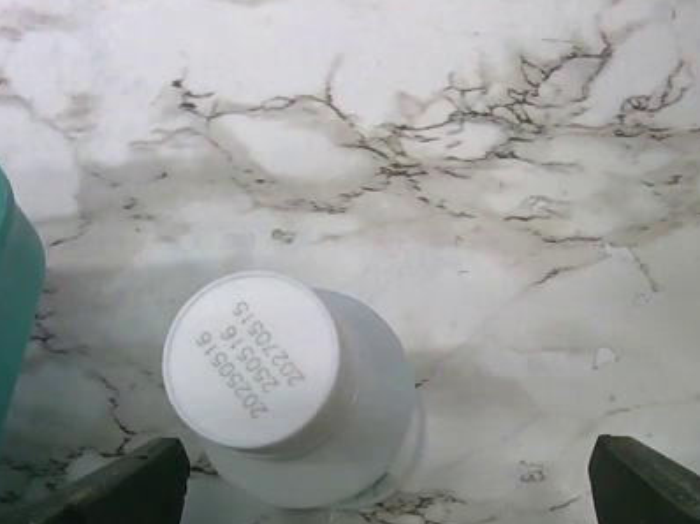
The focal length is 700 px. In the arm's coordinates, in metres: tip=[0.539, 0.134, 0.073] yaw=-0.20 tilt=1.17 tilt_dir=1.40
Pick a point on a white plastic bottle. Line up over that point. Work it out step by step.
White plastic bottle: at (292, 380)
Where the gripper would land: (386, 450)
Offset right in the picture ≈ -0.009 m
Offset up in the picture ≈ 0.003 m
Picture right, in the arm's axes = (cos(yaw), sin(yaw)) = (cos(-0.20), sin(-0.20)) = (0.980, -0.199)
Picture up, in the arm's axes = (-sin(yaw), cos(yaw)) = (0.199, 0.980)
Move = offset right × picture right + offset up × picture up = -0.009 × (0.980, -0.199) + 0.003 × (0.199, 0.980) = (-0.008, 0.005) m
Target = tip + move = (0.539, 0.134) + (-0.008, 0.005) = (0.531, 0.139) m
Distance to move = √((-0.008)² + 0.005²) = 0.009 m
Lined up already (within 0.02 m)? 0.009 < 0.02, so yes
